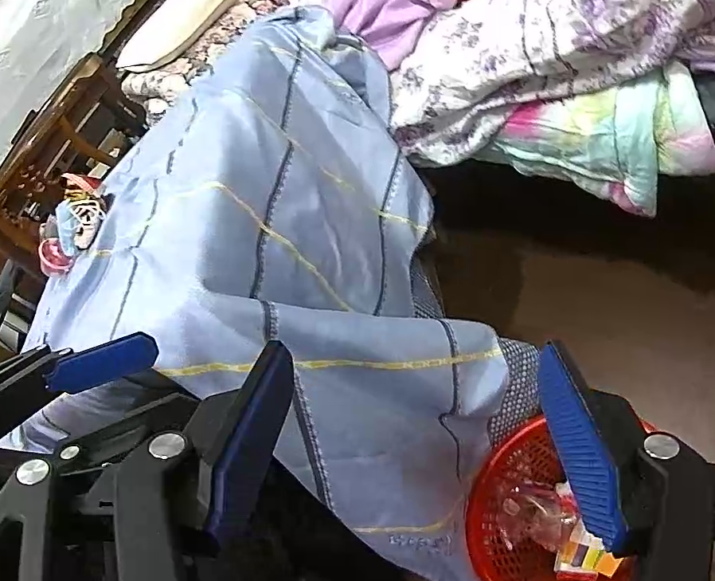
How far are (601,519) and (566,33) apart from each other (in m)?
0.426

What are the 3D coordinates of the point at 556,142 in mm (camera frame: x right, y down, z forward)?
(207, -153, 466)

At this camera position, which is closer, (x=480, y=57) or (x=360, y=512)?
(x=360, y=512)

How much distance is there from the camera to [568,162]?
0.478 metres

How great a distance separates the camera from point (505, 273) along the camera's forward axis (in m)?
0.782

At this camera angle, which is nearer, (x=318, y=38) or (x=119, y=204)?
(x=119, y=204)

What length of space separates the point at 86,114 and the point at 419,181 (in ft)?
5.923

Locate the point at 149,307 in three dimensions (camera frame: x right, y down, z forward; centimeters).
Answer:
(-15.1, 1.5, 33.4)

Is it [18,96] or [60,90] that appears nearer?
[60,90]

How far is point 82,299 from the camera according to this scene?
455 millimetres

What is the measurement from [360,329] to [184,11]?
1.294m

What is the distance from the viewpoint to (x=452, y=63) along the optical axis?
0.510m

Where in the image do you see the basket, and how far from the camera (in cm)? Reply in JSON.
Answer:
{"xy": [494, 528], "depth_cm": 44.7}

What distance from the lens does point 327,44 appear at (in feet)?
1.980

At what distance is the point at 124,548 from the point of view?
0.204ft

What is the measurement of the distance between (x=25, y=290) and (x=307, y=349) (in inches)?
104.65

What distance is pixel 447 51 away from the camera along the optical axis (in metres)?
0.523

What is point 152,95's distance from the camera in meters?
1.269

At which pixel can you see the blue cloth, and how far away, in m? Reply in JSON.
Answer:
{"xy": [272, 241], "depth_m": 0.408}
